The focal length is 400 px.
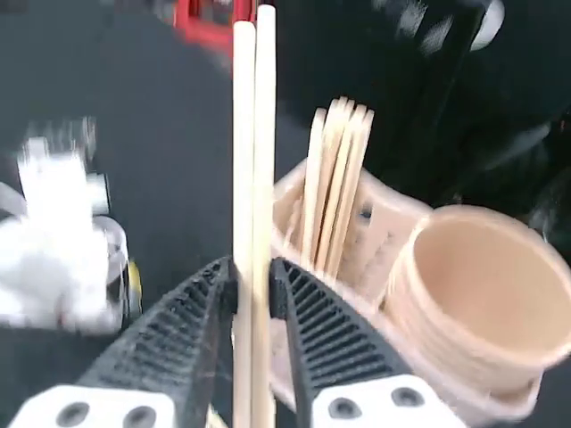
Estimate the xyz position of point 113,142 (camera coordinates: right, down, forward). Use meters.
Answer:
(-0.172, -0.068, 0.419)

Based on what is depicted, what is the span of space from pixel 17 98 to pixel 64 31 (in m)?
0.138

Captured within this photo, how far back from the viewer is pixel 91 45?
51.0cm

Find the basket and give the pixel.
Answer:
(384, 235)

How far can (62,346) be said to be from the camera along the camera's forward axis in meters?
0.291

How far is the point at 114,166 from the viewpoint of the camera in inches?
15.74

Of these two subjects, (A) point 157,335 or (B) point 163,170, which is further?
(B) point 163,170

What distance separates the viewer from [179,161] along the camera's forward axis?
1.370 ft

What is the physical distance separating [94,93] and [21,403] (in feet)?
1.067

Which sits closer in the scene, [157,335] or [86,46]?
[157,335]

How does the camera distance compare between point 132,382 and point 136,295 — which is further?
point 136,295

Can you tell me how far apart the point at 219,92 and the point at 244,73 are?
39.9cm

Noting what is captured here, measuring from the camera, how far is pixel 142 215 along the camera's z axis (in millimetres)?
371

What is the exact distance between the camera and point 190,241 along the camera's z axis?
36.3cm

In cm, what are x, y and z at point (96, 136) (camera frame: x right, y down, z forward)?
(-18.9, -7.4, 41.9)

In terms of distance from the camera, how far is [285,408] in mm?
289

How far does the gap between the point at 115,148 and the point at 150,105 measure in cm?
7.6

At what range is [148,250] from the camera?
35.1cm
